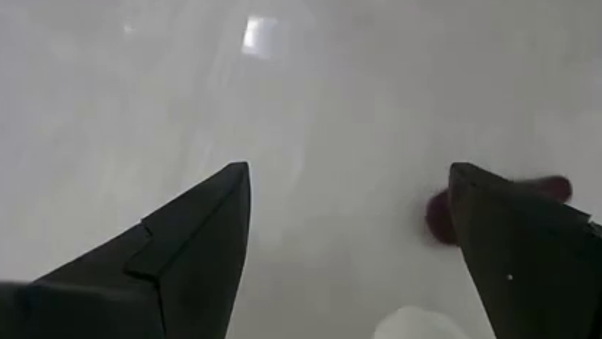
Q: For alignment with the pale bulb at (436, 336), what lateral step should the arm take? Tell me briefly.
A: Roughly 0.035 m right.
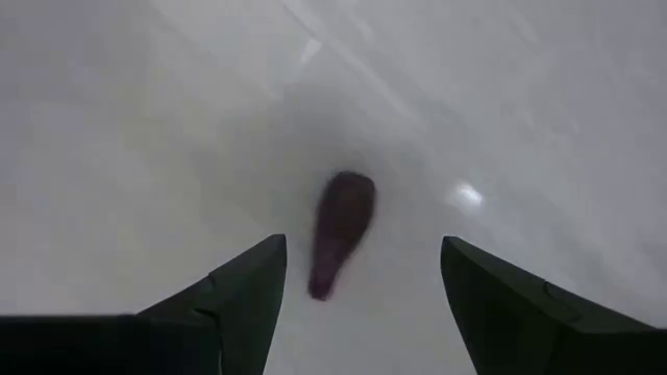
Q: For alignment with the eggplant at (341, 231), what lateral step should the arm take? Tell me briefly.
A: Roughly 0.008 m left.
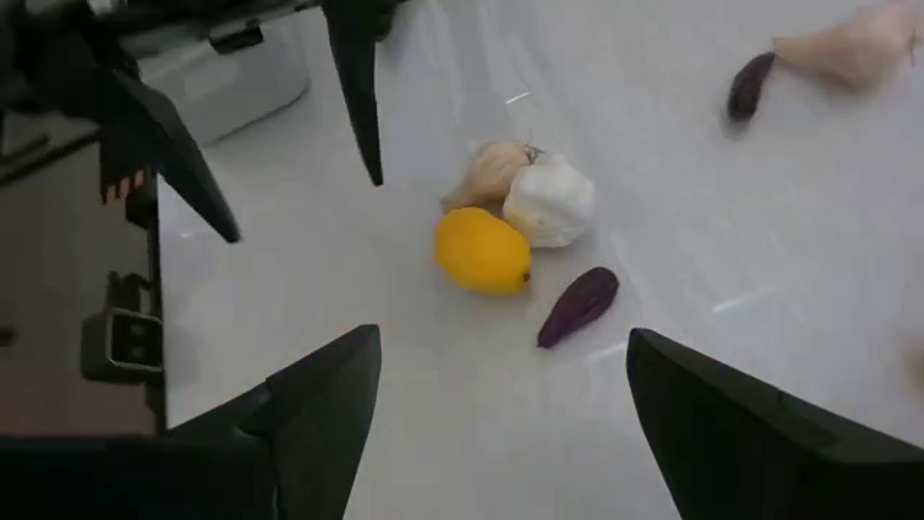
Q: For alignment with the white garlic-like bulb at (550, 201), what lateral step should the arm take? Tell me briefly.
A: Roughly 0.040 m right.
